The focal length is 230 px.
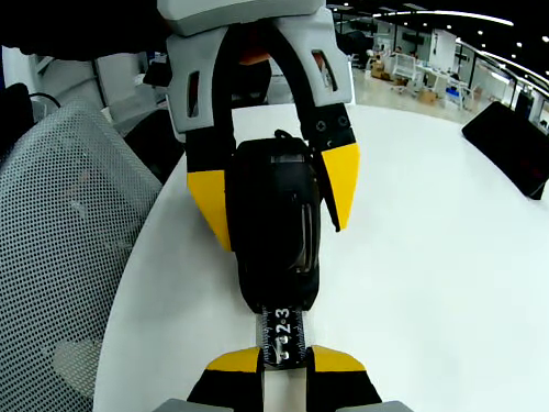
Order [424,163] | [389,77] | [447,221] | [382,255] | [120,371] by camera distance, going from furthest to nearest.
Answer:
[389,77]
[424,163]
[447,221]
[382,255]
[120,371]

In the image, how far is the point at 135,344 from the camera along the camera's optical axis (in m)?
0.121

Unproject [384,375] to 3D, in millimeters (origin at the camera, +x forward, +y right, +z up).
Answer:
(98, 65, -98)

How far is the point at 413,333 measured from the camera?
0.115 metres

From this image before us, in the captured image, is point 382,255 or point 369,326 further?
point 382,255

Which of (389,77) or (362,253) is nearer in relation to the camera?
(362,253)

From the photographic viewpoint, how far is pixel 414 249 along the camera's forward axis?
166mm

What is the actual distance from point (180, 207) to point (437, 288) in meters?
0.247

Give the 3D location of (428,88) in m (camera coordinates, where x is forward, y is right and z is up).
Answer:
(2.893, 2.499, 2.060)

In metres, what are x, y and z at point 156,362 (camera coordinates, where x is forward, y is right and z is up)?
(0.112, -0.080, -0.098)

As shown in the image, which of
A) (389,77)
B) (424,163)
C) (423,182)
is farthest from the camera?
(389,77)

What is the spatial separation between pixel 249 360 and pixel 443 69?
207.55 inches

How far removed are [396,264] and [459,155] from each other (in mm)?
297

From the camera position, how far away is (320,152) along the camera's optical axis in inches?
4.63

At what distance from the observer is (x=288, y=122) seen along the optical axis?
1.288ft

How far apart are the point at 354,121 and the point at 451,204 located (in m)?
0.235

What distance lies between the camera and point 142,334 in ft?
0.416

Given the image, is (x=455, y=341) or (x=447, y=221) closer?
(x=455, y=341)

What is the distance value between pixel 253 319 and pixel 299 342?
3.8 cm

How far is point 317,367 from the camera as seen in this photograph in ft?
0.247

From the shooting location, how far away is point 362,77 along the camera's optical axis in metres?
3.599

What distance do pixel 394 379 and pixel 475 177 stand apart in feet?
1.046

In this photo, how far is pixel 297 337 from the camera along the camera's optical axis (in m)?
0.112
